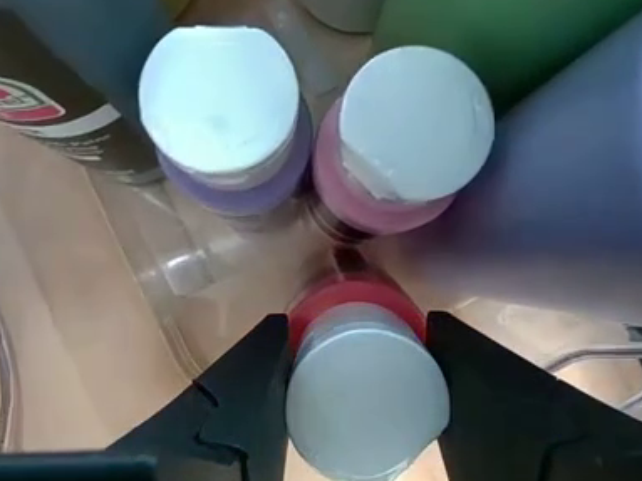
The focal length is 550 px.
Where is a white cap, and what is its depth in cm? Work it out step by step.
Pixel: (414, 116)
Endpoints: (339, 124), (493, 124)
Size in the image = 493 - 339 = 154 px
Actual size ≈ 2.6 cm
Distance = focal length · actual size / size in the image = 550 · 2.6 / 154 = 9.3 cm
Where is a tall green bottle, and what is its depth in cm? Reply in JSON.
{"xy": [515, 9], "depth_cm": 8.8}
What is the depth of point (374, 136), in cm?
9.2
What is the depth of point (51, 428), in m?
0.189
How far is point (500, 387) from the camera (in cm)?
7.4
